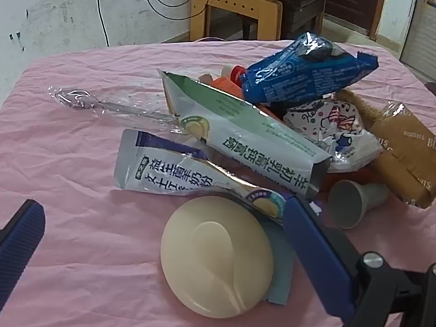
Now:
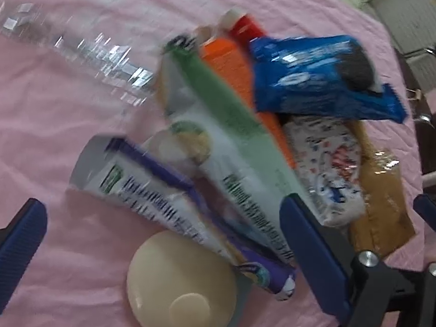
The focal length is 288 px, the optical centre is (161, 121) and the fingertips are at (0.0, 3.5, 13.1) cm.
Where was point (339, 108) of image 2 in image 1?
[319, 84]
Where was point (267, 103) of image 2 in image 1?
[255, 97]
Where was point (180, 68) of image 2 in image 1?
[176, 85]
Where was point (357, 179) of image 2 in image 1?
[362, 127]
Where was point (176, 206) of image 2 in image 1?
[189, 167]
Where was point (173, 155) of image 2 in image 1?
[188, 142]
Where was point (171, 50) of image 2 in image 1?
[166, 75]
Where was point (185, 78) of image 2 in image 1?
[182, 91]
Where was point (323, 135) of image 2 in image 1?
[315, 108]
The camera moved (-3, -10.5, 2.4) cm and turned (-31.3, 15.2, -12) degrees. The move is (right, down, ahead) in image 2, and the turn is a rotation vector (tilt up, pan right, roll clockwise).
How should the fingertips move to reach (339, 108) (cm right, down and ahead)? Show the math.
Match in image 1: (319, 84)
Lens distortion: noticeable, but triangulation still works here
With the camera's turn undone = (319, 84) rotated by (31.3, -15.2, 12) degrees = (273, -58)
Disparity in y = -58 - 108 = -166 px
Pixels from centre = -58 - 121 = -179 px
Depth = (focal length * move down - pixels from centre * move ahead) / disparity = (288 * (-10.5) - (-179) * 2.4) / (-166) = (-3024 - (-429.6)) / (-166) = -2594.4 / (-166) = 15.6 cm
Right of the camera: about 11.2 cm
Down from the camera: about -0.8 cm
Offset = (right, down, depth) - fingertips = (11.2, -0.8, 15.6) - (0.0, 3.5, 13.1) = (11.2, -4.3, 2.5) cm
Between the fingers? no
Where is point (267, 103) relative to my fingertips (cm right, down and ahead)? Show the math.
Match in image 1: (255, 97)
Lens distortion: small
With the camera's turn undone = (255, 97) rotated by (31.3, -15.2, 12) degrees = (206, -64)
Disparity in y = -64 - 103 = -167 px
Pixels from centre = -64 - 121 = -185 px
Depth = (focal length * move down - pixels from centre * move ahead) / disparity = (288 * (-10.5) - (-185) * 2.4) / (-167) = (-3024 - (-444)) / (-167) = -2580 / (-167) = 15.4 cm
Right of the camera: about 5.9 cm
Down from the camera: about -1.0 cm
Offset = (right, down, depth) - fingertips = (5.9, -1.0, 15.4) - (0.0, 3.5, 13.1) = (5.9, -4.5, 2.3) cm
Between the fingers? no
